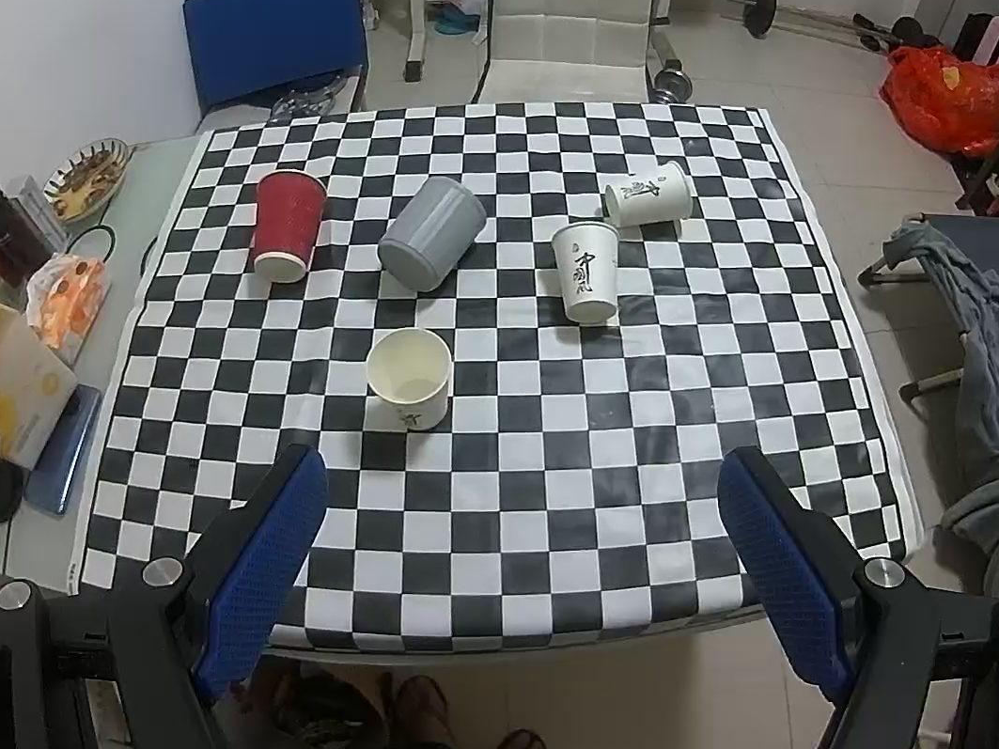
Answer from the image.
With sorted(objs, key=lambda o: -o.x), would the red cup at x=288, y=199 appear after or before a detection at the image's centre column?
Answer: After
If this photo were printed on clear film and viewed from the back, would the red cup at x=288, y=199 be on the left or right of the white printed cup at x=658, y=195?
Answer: Right
